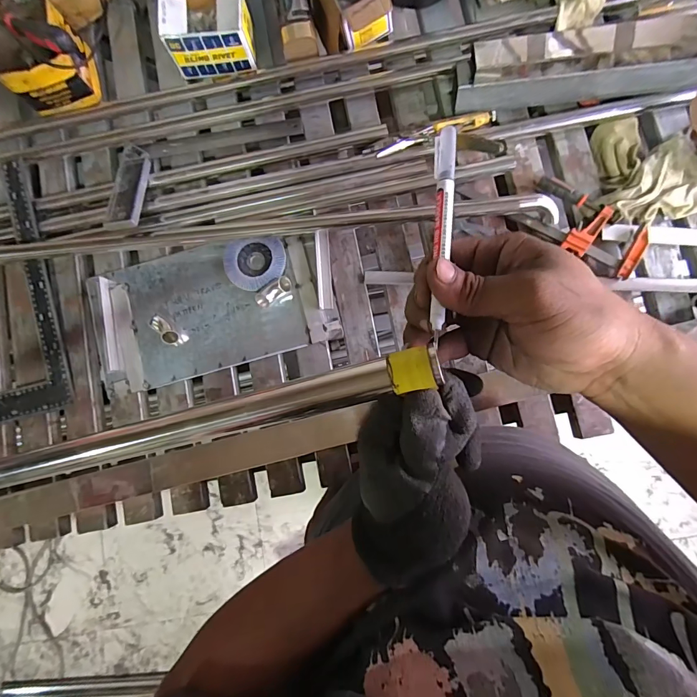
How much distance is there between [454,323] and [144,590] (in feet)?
5.527

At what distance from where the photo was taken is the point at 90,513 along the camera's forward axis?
558mm

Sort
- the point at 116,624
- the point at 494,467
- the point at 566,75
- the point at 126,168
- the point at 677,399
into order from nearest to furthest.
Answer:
the point at 677,399 < the point at 494,467 < the point at 566,75 < the point at 126,168 < the point at 116,624

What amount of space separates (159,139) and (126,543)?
1437 mm

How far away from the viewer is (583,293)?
20.8cm

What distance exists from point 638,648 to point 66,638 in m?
1.929

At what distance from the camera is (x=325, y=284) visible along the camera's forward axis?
58.5cm

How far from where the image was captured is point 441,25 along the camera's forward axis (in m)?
0.639

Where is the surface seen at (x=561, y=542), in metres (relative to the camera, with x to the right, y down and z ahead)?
(0.145, 0.133, 0.260)

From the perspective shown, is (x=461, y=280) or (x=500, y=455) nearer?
(x=461, y=280)

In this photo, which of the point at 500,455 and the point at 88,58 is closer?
the point at 500,455

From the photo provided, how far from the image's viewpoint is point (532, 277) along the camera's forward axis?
20.8 cm

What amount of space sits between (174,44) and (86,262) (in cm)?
36.0

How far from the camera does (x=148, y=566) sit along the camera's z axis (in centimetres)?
140.7

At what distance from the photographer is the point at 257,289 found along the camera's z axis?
580 millimetres

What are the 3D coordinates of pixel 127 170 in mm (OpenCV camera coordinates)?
(-344, -277, 593)

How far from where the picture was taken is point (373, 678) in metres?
0.248

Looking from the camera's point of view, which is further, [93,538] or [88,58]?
[93,538]

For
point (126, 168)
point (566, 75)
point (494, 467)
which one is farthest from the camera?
point (126, 168)

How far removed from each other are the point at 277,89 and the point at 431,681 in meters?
0.761

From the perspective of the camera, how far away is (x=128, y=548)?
4.650 feet

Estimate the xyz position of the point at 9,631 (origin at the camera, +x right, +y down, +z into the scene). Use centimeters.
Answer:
(-131.6, 109.9, 147.8)

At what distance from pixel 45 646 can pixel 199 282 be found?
1.705m
